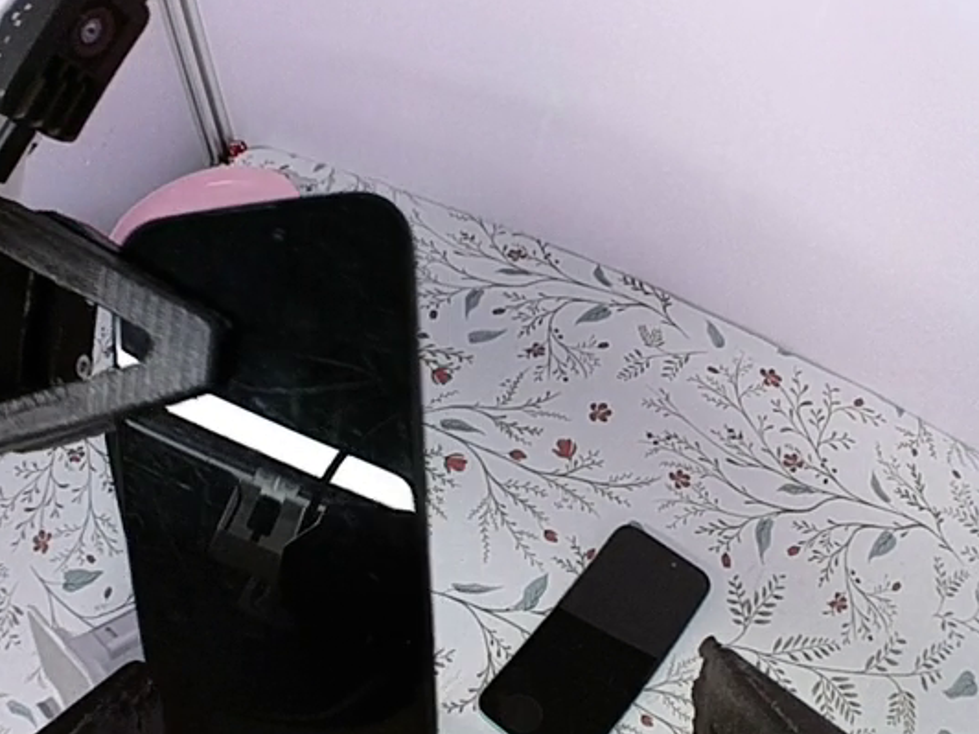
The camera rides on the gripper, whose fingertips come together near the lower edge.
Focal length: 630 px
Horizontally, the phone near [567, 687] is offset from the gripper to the right.
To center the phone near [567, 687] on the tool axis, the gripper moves 79 mm to the right and 195 mm down.
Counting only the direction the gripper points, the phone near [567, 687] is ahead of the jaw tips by 144 mm.
